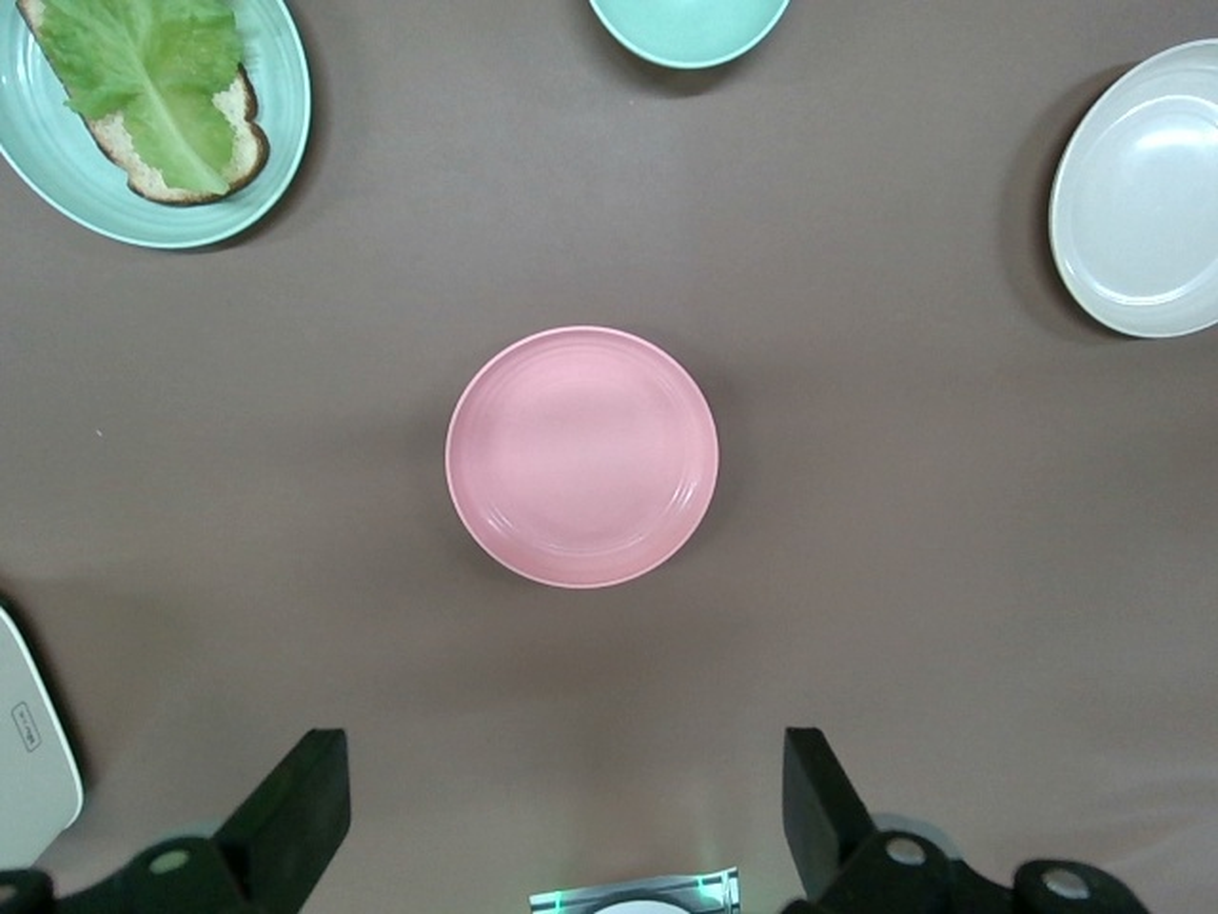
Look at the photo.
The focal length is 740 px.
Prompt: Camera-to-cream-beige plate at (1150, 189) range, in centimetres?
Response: 52.4

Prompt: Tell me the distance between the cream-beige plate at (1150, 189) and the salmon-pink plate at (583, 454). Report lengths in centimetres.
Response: 45.1

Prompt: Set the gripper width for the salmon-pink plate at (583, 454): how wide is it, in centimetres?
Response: 19.8

